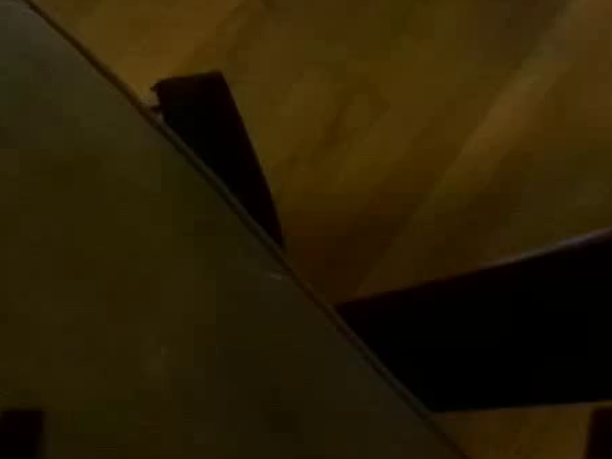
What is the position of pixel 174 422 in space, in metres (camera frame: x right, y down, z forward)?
(-0.077, 0.114, 0.580)

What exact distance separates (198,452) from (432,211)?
74.8 centimetres

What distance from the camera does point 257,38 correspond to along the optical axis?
121.1cm

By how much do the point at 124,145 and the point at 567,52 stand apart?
3.266ft

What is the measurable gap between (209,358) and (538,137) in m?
0.901

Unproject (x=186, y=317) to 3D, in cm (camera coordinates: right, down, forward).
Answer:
(-7.3, 5.4, 60.7)

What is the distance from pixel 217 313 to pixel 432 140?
741 mm

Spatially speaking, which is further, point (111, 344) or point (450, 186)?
point (450, 186)

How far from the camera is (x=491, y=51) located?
4.616 feet

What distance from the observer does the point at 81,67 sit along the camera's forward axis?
61.6 centimetres

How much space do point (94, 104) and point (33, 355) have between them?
165mm

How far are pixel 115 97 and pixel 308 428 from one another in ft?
0.790

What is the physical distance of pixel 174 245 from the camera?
617 mm

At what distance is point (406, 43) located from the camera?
4.376 ft

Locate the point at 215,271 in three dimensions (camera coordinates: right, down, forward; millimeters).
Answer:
(-57, 26, 628)

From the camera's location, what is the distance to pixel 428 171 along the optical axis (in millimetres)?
1298

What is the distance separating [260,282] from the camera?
0.647 meters

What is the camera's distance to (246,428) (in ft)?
1.997

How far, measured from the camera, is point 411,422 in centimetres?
69.0
